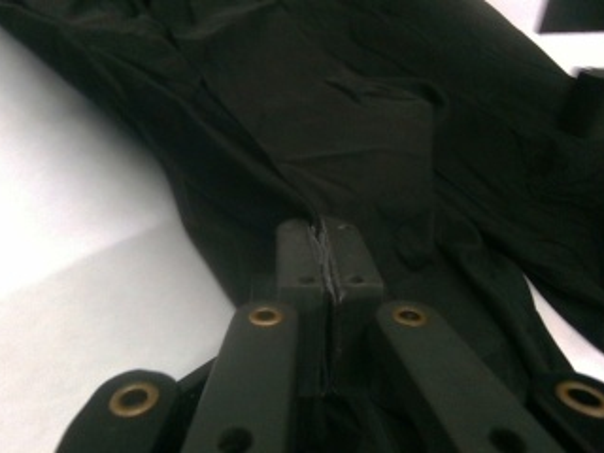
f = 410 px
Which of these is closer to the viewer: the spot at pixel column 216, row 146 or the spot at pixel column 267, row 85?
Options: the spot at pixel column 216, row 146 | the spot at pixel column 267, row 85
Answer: the spot at pixel column 216, row 146
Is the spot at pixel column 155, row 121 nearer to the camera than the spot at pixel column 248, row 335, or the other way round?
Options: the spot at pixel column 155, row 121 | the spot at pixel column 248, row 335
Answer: the spot at pixel column 248, row 335
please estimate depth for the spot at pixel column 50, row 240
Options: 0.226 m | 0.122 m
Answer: 0.122 m
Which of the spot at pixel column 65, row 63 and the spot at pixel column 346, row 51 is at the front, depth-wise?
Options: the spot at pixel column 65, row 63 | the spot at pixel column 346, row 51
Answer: the spot at pixel column 65, row 63
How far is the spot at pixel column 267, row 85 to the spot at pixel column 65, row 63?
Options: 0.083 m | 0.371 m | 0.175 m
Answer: 0.083 m
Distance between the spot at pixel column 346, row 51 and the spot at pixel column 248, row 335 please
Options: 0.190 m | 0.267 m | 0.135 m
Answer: 0.190 m
